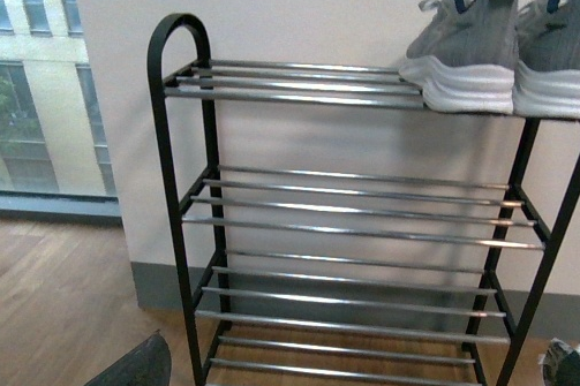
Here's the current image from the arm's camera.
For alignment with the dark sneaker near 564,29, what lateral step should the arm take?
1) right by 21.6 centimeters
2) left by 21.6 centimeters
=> 1) right by 21.6 centimeters
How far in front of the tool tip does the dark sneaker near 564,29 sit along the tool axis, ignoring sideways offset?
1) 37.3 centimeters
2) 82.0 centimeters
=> 1) 37.3 centimeters
